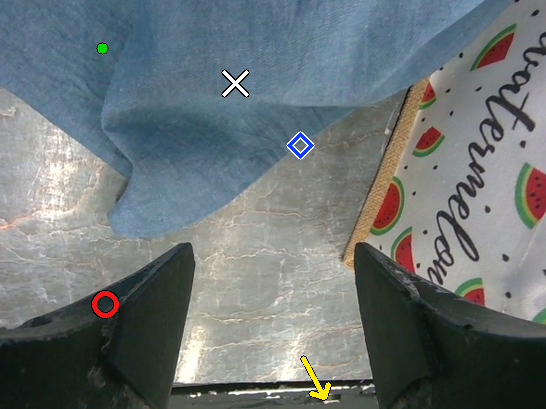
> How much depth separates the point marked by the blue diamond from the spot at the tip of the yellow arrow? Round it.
10 centimetres
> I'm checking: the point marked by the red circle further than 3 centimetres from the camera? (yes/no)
Yes
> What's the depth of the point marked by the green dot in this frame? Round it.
19 centimetres
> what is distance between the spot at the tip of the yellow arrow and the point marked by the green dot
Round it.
35 centimetres
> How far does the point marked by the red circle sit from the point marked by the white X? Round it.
12 centimetres
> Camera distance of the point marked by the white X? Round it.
17 centimetres
